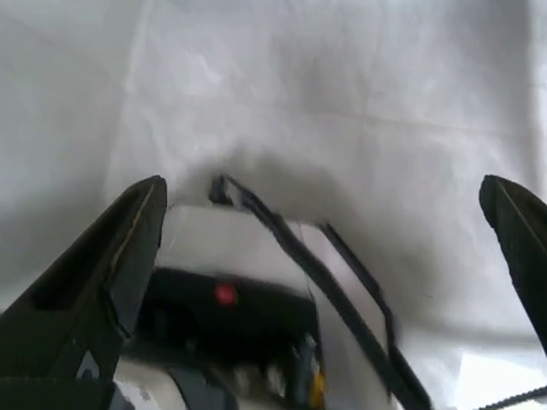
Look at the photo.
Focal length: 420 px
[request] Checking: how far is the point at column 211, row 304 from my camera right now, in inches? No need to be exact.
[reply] approximately 23 in
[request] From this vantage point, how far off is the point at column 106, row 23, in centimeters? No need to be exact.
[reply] approximately 89 cm
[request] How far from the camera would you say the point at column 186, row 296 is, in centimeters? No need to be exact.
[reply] approximately 59 cm
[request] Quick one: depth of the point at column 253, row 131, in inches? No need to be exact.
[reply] approximately 34 in
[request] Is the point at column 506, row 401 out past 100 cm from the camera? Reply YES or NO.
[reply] NO
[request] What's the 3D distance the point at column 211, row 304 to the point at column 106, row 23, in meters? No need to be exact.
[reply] approximately 0.67 m
